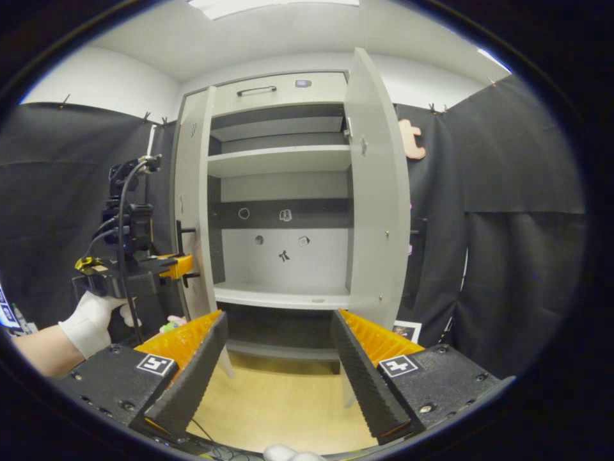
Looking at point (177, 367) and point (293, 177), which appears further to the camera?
point (293, 177)

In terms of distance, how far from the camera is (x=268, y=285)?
795mm

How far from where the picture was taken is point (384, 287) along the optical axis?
0.257 metres

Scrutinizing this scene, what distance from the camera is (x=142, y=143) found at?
0.874 meters

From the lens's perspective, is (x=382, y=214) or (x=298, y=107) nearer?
(x=382, y=214)

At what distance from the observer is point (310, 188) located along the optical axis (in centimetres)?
77.6

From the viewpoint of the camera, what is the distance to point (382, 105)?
20.2cm

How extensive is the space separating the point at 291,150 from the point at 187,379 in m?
0.519

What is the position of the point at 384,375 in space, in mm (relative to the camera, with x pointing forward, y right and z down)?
(65, 37, 71)

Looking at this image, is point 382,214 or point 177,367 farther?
point 382,214

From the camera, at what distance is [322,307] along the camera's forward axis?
53.1 centimetres

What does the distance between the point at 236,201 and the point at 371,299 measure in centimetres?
69.1

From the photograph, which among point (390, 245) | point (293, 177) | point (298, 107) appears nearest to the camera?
point (390, 245)

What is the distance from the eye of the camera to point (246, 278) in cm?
84.7

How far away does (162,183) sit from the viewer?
0.989m

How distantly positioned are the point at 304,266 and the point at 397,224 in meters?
0.639

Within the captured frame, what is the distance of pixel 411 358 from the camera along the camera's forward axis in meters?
0.070

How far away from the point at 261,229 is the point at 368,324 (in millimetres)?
744

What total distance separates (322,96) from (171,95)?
5.050ft

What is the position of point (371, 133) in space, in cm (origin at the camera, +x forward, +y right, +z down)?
(28.1, 10.7, -17.2)

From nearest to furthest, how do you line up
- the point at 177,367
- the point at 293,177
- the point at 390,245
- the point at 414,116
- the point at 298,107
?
the point at 177,367 → the point at 390,245 → the point at 298,107 → the point at 293,177 → the point at 414,116

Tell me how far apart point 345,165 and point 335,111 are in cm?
20.7

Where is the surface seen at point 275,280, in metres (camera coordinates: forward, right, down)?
(0.843, -0.128, 0.240)
